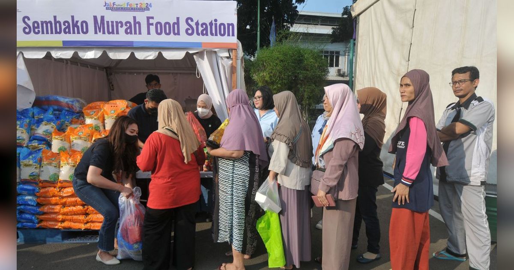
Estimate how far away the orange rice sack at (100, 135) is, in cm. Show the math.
Opposite edges: (92, 138), (109, 130)
Physical size ≈ 24.4 cm
Apparent size = √((109 − 92)² + (138 − 130)²) = 19 px
Focal length ≈ 290 px
Distance from the camera = focal length × physical size ÷ apparent size = 290 × 24.4 ÷ 19 = 372.4 cm
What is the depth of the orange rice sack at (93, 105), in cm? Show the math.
Opposite edges: (83, 110), (107, 101)
Physical size ≈ 36.7 cm
Apparent size = √((107 − 83)² + (110 − 101)²) = 26 px
Distance from the camera = focal length × physical size ÷ apparent size = 290 × 36.7 ÷ 26 = 409.3 cm
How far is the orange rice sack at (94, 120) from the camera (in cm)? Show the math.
Opposite edges: (97, 108), (97, 130)
Physical size ≈ 29.4 cm
Apparent size = 130 − 108 = 22 px
Distance from the camera = focal length × physical size ÷ apparent size = 290 × 29.4 ÷ 22 = 387.5 cm
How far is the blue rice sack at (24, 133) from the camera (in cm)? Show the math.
Opposite edges: (23, 117), (23, 146)
Physical size ≈ 36.5 cm
Apparent size = 146 − 117 = 29 px
Distance from the camera = focal length × physical size ÷ apparent size = 290 × 36.5 ÷ 29 = 365.0 cm
